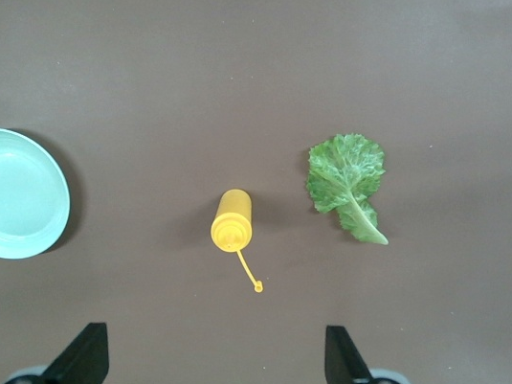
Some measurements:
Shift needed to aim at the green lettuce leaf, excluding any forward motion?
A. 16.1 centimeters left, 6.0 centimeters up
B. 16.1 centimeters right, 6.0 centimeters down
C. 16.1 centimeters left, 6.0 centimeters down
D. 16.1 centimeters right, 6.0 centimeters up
D.
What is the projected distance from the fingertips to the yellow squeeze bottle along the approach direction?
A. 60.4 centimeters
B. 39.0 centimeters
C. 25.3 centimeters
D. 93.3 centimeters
C.
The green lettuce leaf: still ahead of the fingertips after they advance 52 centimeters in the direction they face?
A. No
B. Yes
A.
